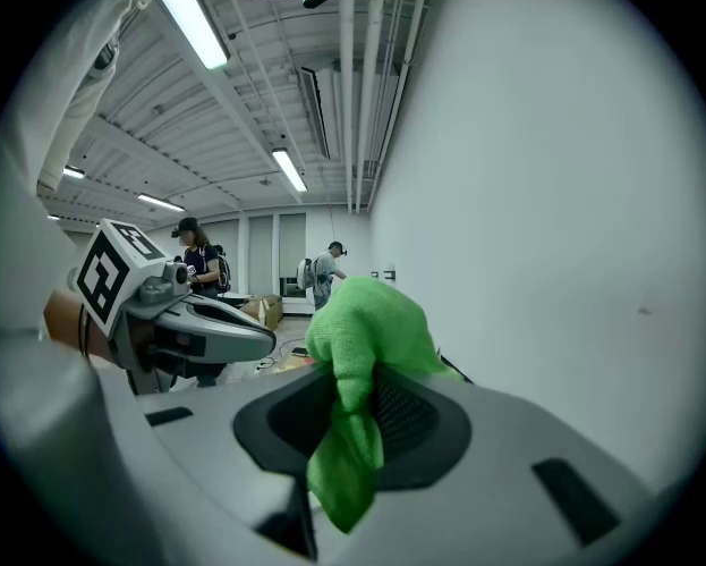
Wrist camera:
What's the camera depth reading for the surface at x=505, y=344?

Around 0.38 metres.

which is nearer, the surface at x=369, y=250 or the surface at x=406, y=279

The surface at x=406, y=279 is nearer.

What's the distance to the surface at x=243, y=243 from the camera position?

The camera is 4.01 metres from the surface at x=243, y=243.

